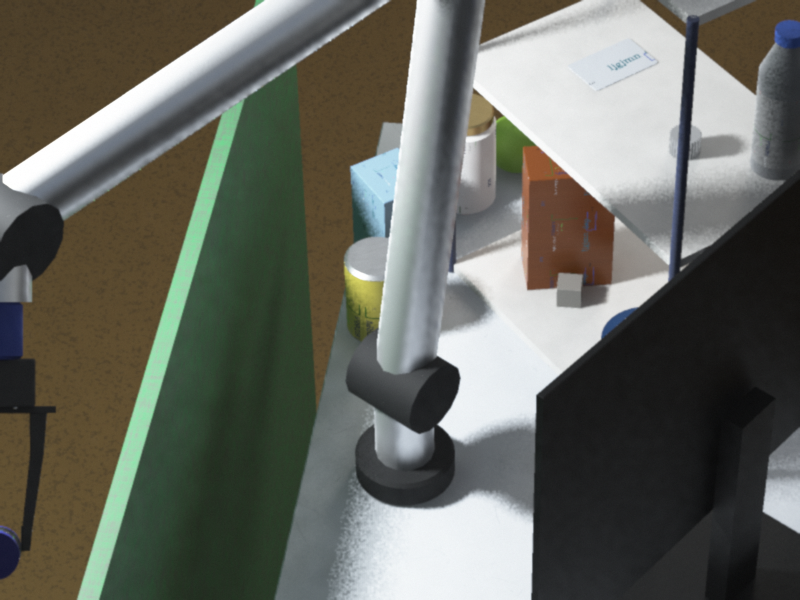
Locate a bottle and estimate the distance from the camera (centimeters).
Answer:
(778, 107), 265.9 centimeters

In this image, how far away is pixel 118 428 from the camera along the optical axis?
391.3 cm

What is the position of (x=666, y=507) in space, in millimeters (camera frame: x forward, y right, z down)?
(2538, 259, 202)

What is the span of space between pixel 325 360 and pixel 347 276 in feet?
3.46

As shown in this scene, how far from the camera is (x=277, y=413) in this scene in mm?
3362

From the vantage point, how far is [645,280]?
10.068 ft

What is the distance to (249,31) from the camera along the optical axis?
237.2 centimetres

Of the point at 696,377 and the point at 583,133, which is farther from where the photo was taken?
the point at 583,133

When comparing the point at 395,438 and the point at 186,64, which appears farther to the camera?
the point at 395,438

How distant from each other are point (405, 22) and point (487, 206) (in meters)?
1.50

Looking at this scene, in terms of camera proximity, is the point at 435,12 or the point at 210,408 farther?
the point at 210,408

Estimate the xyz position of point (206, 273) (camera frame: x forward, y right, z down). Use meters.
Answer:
(2.801, -0.208, -0.028)

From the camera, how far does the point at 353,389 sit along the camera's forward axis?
277.5 cm

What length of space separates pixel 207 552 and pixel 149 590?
0.31 metres

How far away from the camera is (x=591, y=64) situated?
9.419ft

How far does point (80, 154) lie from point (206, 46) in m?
0.15

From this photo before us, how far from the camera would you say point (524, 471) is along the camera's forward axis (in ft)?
9.41

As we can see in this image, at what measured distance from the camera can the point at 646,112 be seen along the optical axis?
2.81 m
